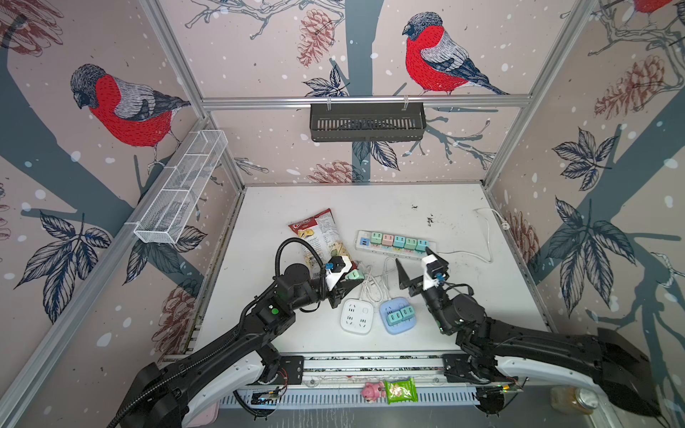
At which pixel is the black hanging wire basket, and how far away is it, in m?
(330, 122), 0.956 m
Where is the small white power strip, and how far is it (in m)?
(385, 207), 1.133 m
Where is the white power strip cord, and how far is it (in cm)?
(506, 225), 110.4 cm
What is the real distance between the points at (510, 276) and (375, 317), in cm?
50.9
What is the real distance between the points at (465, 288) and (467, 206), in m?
0.649
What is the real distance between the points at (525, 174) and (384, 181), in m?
0.572
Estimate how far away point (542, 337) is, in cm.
51.9
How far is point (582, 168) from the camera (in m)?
0.724
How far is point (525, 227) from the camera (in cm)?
99.7
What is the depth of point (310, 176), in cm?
124.7
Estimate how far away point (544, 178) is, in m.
0.900
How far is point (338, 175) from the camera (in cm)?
124.4
